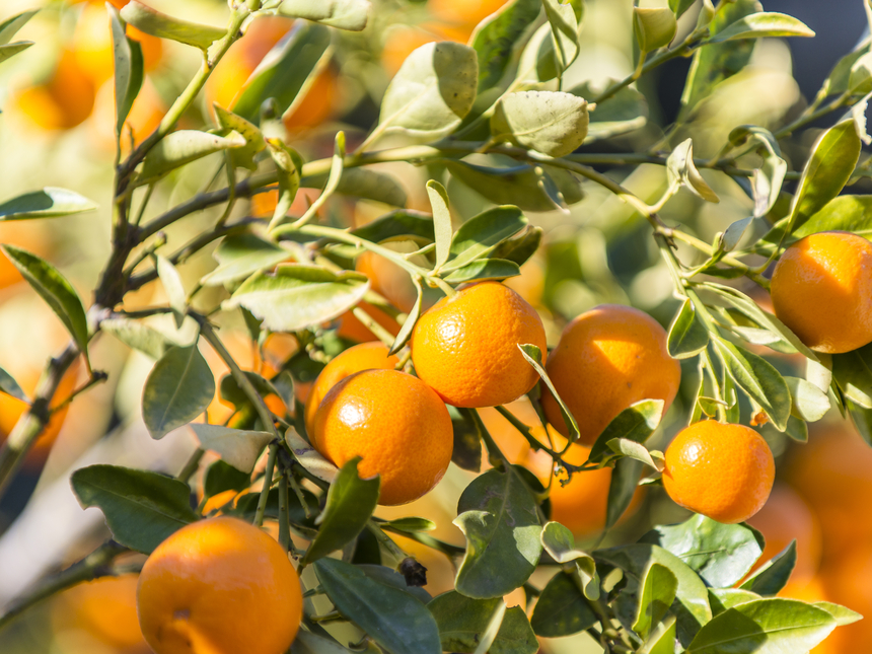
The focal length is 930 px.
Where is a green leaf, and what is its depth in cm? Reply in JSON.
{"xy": [763, 633], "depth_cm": 25.1}
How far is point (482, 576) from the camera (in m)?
0.24
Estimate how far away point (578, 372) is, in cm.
27.5
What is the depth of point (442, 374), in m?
0.26
